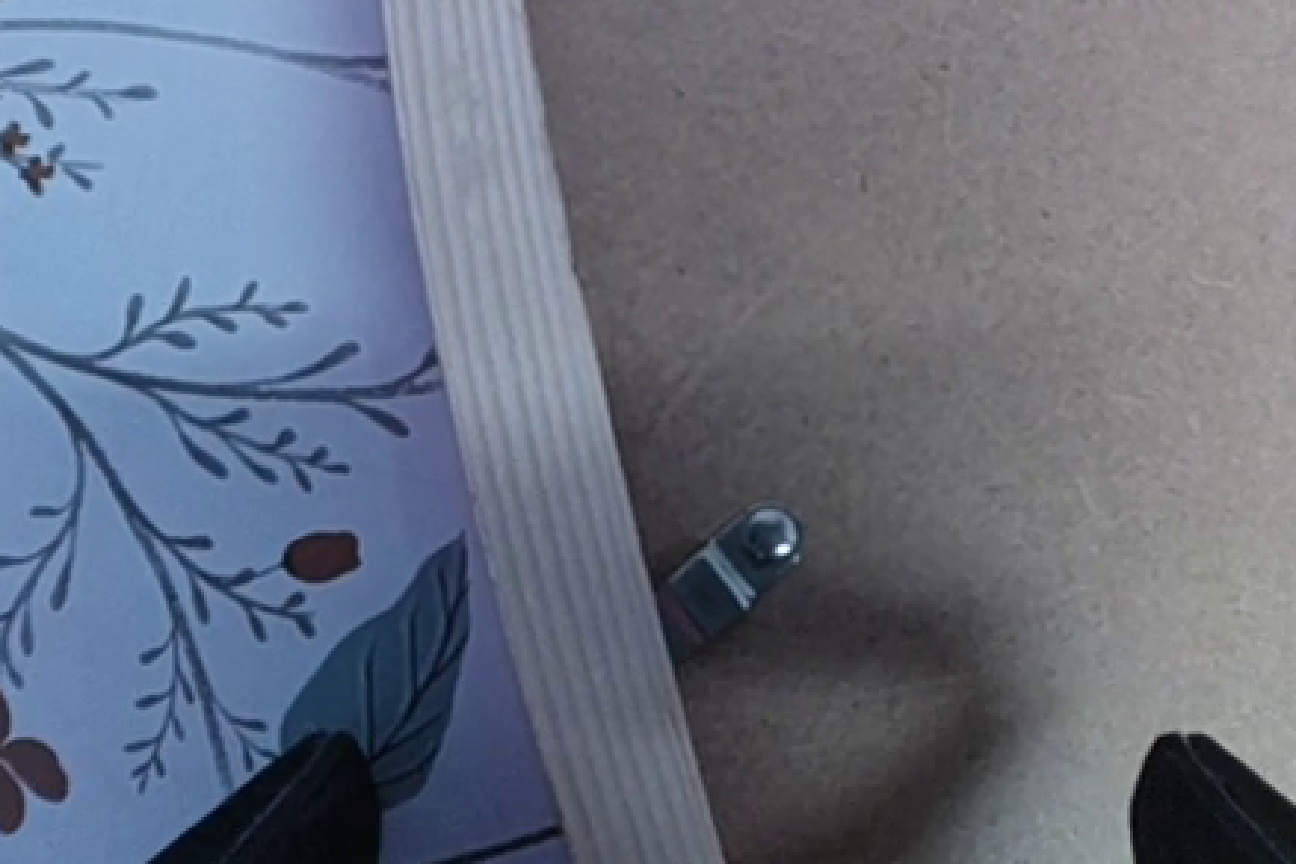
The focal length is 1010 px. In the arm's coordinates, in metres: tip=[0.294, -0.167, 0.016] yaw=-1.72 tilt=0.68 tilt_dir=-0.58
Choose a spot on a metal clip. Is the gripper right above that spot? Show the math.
Metal clip: at (750, 554)
Going straight down, the gripper lands at: (721, 769)
Offset right in the image ≈ 0.003 m
Offset up in the image ≈ 0.025 m
Image right, in the arm's axes = (cos(yaw), sin(yaw)) = (cos(-1.72), sin(-1.72)) = (-0.149, -0.989)
Image up, in the arm's axes = (-sin(yaw), cos(yaw)) = (0.989, -0.149)
Move = offset right · image right + offset up · image up = 0.003 · (-0.149, -0.989) + 0.025 · (0.989, -0.149) = (0.024, -0.007) m
Target = tip + move = (0.294, -0.167) + (0.024, -0.007) = (0.318, -0.174) m
Distance to move = √(0.024² + (-0.007)²) = 0.025 m
Lined up (within 0.02 m)? 0.025 ≥ 0.02, so no
